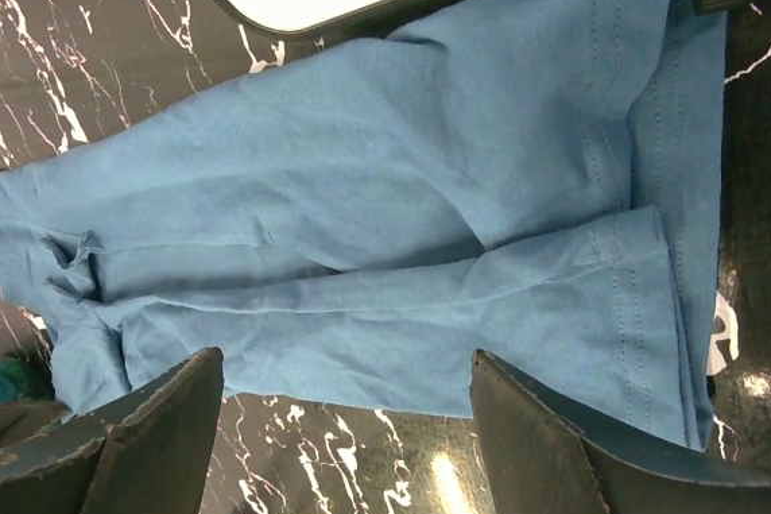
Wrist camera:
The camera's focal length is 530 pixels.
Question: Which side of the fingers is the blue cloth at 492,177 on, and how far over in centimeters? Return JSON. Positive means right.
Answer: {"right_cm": 5.2}

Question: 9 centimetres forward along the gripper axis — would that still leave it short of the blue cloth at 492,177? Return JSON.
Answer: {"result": false}

